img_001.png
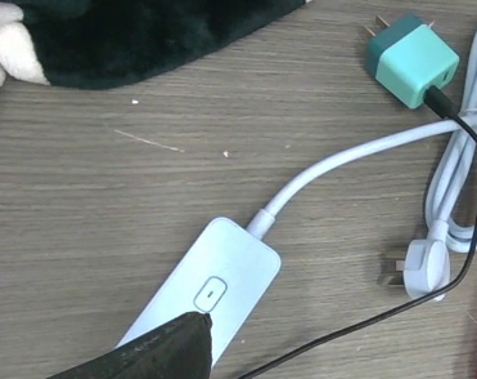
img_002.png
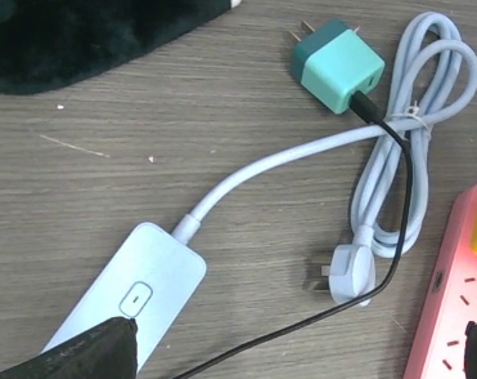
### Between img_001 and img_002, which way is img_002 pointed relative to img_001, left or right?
right

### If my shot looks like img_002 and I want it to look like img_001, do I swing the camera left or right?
left

